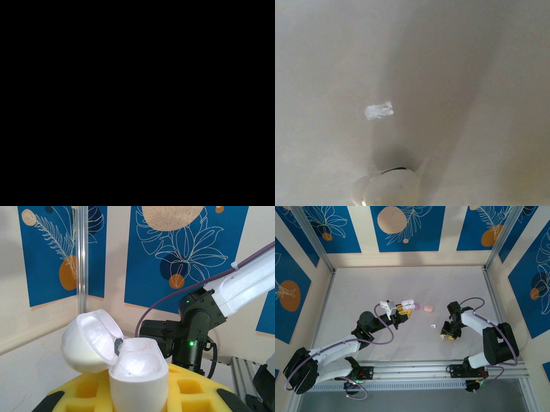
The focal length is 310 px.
I'd like the distance from the camera to the white earbud at <389, 195>. Give it in centimetres. Reply in plain English. -> The range from the camera to the white earbud at <389, 195> is 9.1 centimeters.
What's the camera's distance to point <499, 91> in centimetres? Reply in plain English. -> The distance from the camera to point <499, 91> is 7.5 centimeters.
Compute the norm of the vector from the white earbud at <389, 195> to point <508, 123>. Give it in centimetres. Reply in plain English. -> A straight line from the white earbud at <389, 195> to point <508, 123> would be 4.1 centimeters long.
What's the depth of point <366, 130> in this frame in centimetres? Reply in plain English. -> Point <366, 130> is at a depth of 9.5 centimeters.
